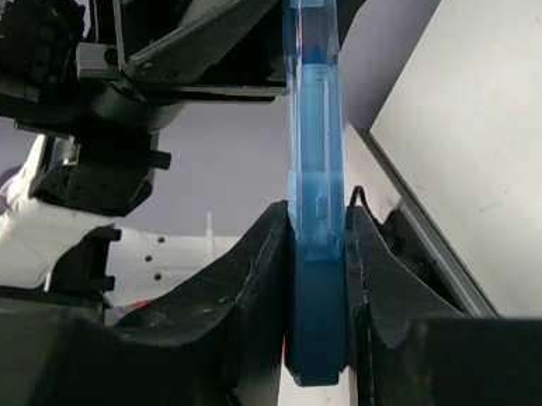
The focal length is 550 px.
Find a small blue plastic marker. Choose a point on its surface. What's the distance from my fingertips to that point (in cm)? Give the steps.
Where the fingertips would meet: at (317, 217), depth ≈ 14.9 cm
Small blue plastic marker: at (316, 340), depth ≈ 11.4 cm
Ahead = object depth - fingertip depth = 11.4 - 14.9 = -3.5 cm
Right of the fingertips ≈ 0.1 cm
Down from the fingertips ≈ 2.1 cm
Straight-line distance = √(ahead² + right² + down²) = √((-3.5)² + 0.1² + 2.1²) = 4.1 cm
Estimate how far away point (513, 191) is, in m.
0.547
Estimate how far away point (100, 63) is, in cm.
16.9
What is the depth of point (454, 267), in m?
0.588
